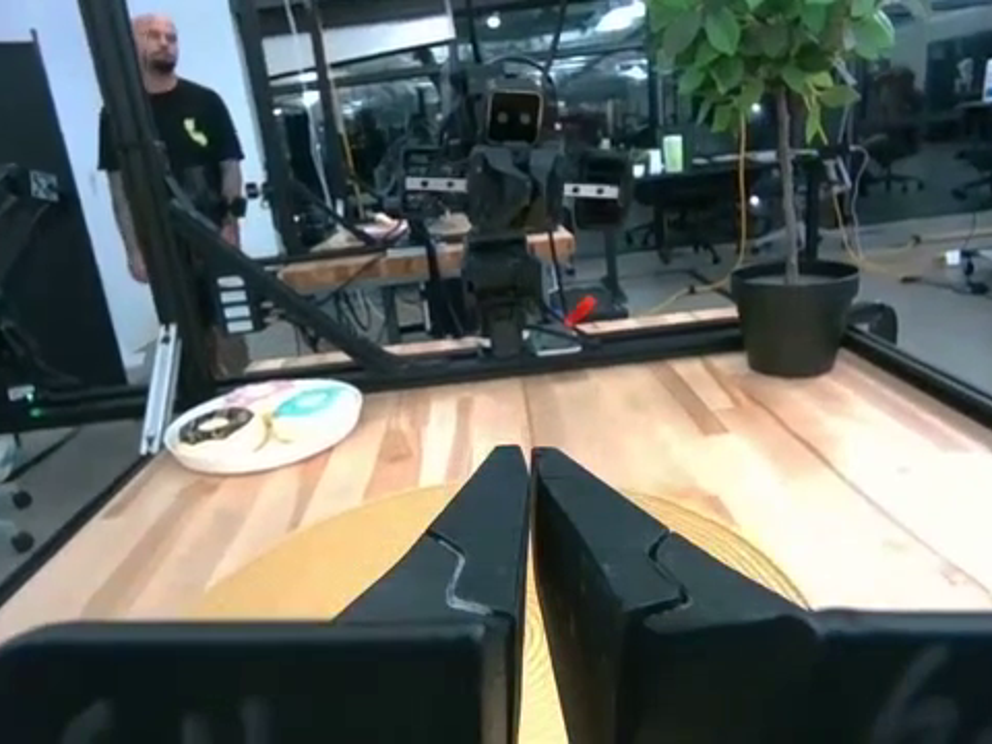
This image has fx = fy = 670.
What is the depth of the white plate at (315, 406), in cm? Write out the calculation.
Actual size: about 18.2 cm
Opposite edges: (166, 446), (361, 407)
Size in pixels = sqrt((361 - 166)^2 + (446 - 407)^2) = 199 px
Depth = focal length * actual size / size in pixels = 670 * 18.2 / 199 = 61.3 cm
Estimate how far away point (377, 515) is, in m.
0.501
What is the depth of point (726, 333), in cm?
77.0
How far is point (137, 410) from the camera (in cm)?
78.4
